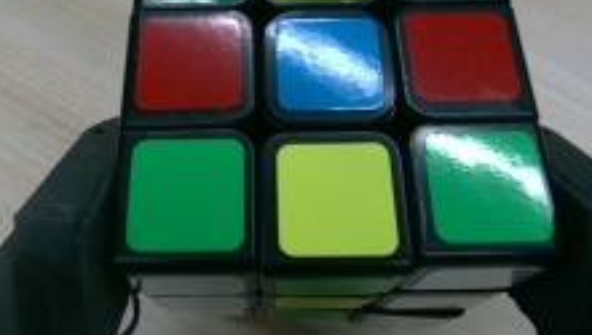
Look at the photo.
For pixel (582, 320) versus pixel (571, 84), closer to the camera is pixel (582, 320).
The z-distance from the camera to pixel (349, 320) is 139 millimetres.
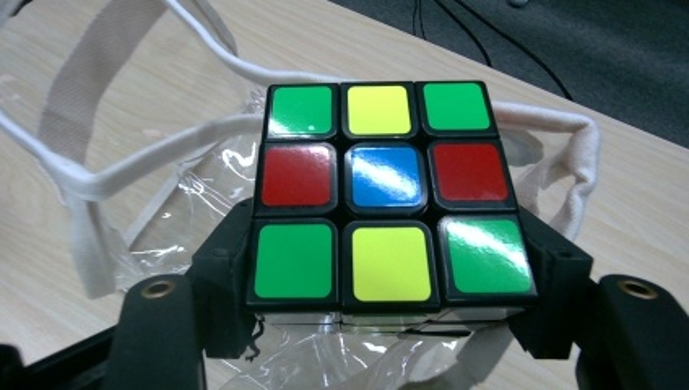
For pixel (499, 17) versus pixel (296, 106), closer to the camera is pixel (296, 106).
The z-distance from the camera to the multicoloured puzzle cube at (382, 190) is 66 millimetres.
